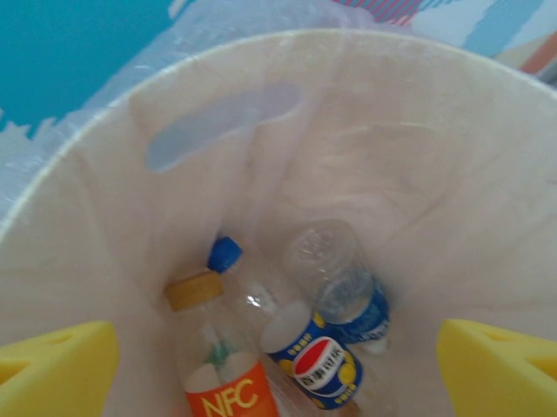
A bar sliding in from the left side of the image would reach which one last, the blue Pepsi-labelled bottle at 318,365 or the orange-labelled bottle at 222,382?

the blue Pepsi-labelled bottle

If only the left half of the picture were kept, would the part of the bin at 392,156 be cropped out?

yes

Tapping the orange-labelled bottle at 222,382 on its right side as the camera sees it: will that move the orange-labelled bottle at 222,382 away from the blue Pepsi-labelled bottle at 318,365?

yes

